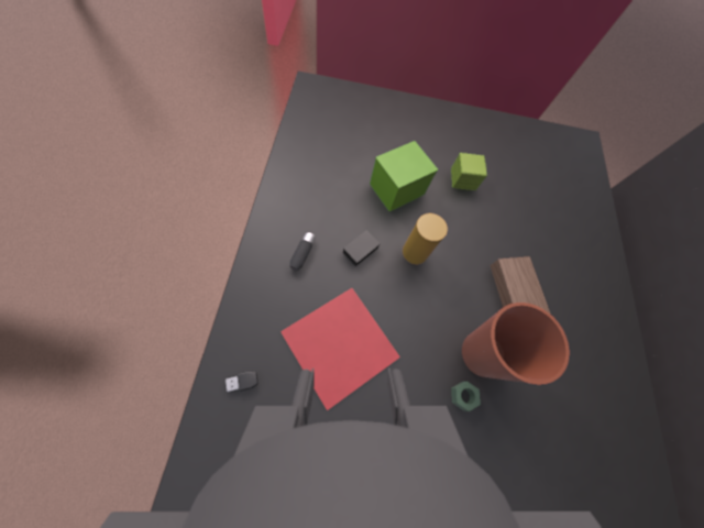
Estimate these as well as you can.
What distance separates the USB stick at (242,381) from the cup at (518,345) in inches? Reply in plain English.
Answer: Estimated: 11.8 inches.
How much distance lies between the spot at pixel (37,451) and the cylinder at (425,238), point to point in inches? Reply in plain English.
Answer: Around 55.1 inches, point to point.
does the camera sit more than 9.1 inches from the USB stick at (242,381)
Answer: Yes
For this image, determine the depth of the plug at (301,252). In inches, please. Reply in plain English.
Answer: 15.2 inches from the camera.
